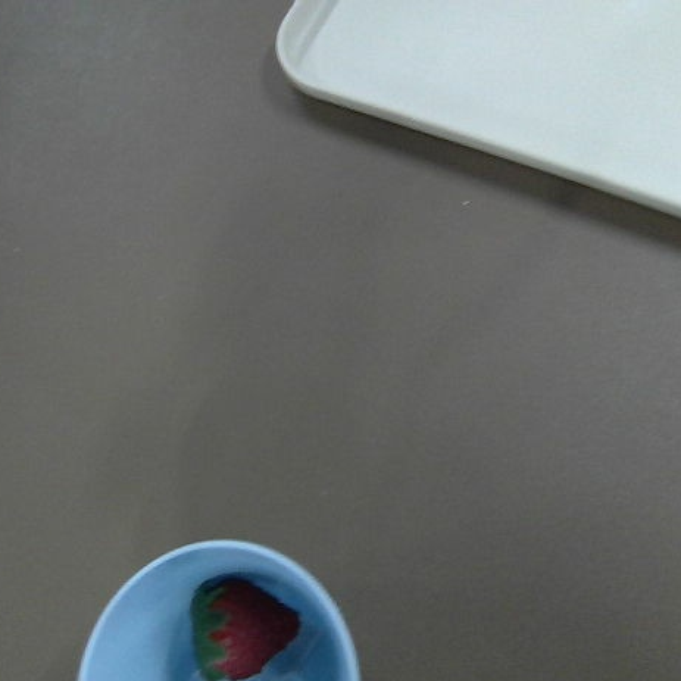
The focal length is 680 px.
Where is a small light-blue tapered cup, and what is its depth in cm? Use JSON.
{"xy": [137, 662], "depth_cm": 21.4}
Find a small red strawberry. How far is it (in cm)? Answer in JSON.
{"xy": [241, 625], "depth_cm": 23.2}
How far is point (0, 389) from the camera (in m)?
0.314
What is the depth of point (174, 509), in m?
0.283
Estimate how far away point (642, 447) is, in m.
0.264
